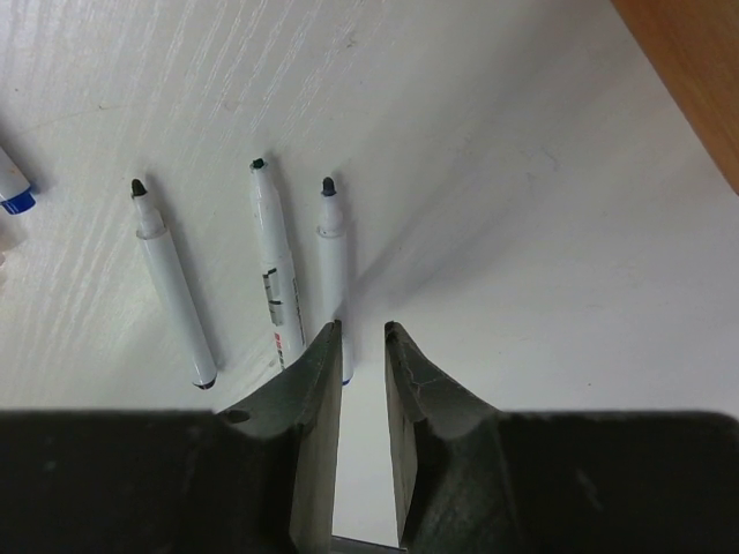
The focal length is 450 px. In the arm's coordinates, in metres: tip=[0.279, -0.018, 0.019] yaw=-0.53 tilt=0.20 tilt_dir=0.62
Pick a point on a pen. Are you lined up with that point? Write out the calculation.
Pen: pixel (157, 247)
Going straight down, the gripper lands at: (361, 309)
Error right in the picture ≈ -0.059 m
Error up in the picture ≈ 0.034 m
Picture right, in the arm's axes = (cos(yaw), sin(yaw)) = (cos(-0.53), sin(-0.53)) = (0.863, -0.506)
Picture up, in the arm's axes = (-sin(yaw), cos(yaw)) = (0.506, 0.863)
Move = error right · picture right + error up · picture up = -0.059 · (0.863, -0.506) + 0.034 · (0.506, 0.863) = (-0.034, 0.059) m
New position = tip + move = (0.279, -0.018) + (-0.034, 0.059) = (0.245, 0.041) m
Distance to move = √((-0.034)² + 0.059²) = 0.068 m
Lined up (within 0.02 m)? 0.068 ≥ 0.02, so no
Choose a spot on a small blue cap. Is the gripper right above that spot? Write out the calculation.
Small blue cap: pixel (21, 202)
Going straight down, the gripper lands at: (361, 309)
Error right in the picture ≈ -0.089 m
Error up in the picture ≈ 0.050 m
Picture right, in the arm's axes = (cos(yaw), sin(yaw)) = (cos(-0.53), sin(-0.53)) = (0.863, -0.506)
Picture up, in the arm's axes = (-sin(yaw), cos(yaw)) = (0.506, 0.863)
Move = error right · picture right + error up · picture up = -0.089 · (0.863, -0.506) + 0.050 · (0.506, 0.863) = (-0.052, 0.088) m
New position = tip + move = (0.279, -0.018) + (-0.052, 0.088) = (0.227, 0.070) m
Distance to move = √((-0.052)² + 0.088²) = 0.102 m
Lined up (within 0.02 m)? 0.102 ≥ 0.02, so no
